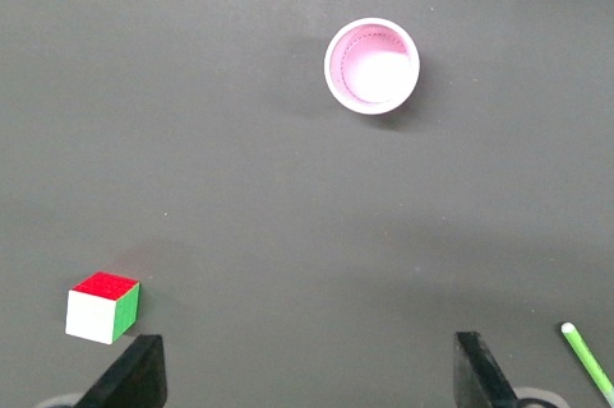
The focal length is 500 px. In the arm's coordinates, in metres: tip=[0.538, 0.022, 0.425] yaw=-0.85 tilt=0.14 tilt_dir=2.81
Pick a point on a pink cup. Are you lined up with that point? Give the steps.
Pink cup: at (373, 66)
Going straight down, the gripper lands at: (376, 175)
Error right in the image ≈ -0.002 m
Error up in the image ≈ 0.124 m
Image right, in the arm's axes = (cos(yaw), sin(yaw)) = (cos(-0.85), sin(-0.85)) = (0.660, -0.751)
Image up, in the arm's axes = (-sin(yaw), cos(yaw)) = (0.751, 0.660)
Move = error right × image right + error up × image up = -0.002 × (0.660, -0.751) + 0.124 × (0.751, 0.660) = (0.092, 0.083) m
New position = tip + move = (0.538, 0.022) + (0.092, 0.083) = (0.630, 0.105) m
Length of the move = √(0.092² + 0.083²) = 0.124 m
Lined up (within 0.02 m)? 0.124 ≥ 0.02, so no
